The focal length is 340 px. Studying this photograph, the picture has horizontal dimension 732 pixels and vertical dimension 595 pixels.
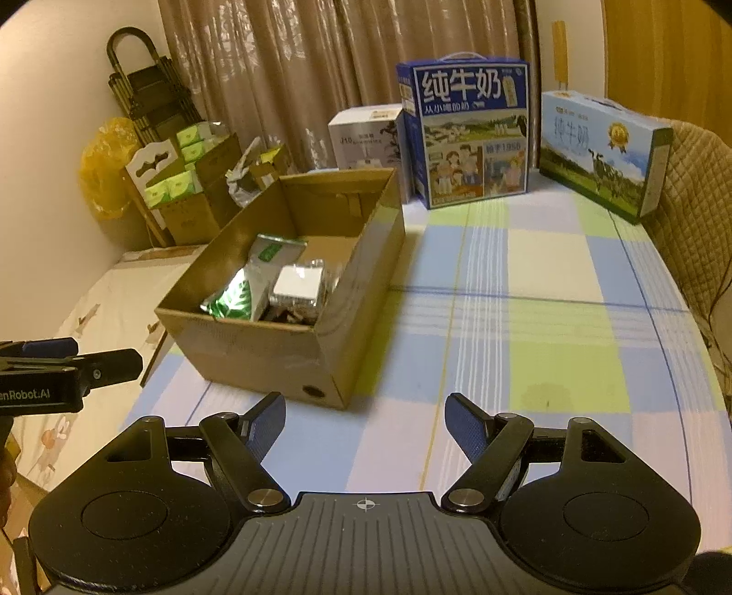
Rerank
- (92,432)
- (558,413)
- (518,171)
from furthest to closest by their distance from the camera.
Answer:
(92,432), (518,171), (558,413)

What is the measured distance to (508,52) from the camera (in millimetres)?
995

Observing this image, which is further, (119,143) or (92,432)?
(119,143)

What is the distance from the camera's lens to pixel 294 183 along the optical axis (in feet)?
1.766

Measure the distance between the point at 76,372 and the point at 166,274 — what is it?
1263mm

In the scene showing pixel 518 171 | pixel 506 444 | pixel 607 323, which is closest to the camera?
pixel 506 444

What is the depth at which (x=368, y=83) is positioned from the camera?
4.253 feet

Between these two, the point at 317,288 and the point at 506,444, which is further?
the point at 317,288

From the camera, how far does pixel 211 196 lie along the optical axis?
3.780 ft

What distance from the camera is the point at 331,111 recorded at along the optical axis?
1.493 m

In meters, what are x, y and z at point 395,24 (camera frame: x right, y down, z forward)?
(0.128, -1.253, 1.072)

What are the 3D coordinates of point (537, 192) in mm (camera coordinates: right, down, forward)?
(351, -253, 607)

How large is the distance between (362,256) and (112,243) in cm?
164.8

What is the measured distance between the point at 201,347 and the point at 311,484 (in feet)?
0.618

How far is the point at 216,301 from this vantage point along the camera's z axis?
396 millimetres

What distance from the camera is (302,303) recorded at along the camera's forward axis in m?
0.387

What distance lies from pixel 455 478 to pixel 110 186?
164.9cm

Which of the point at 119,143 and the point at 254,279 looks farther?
the point at 119,143

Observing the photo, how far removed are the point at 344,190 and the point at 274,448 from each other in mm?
394

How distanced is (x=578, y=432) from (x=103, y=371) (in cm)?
20.1

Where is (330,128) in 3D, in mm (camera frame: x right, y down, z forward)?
(-65, -347, 566)

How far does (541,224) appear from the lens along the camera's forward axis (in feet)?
1.745

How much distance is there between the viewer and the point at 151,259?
4.286 ft
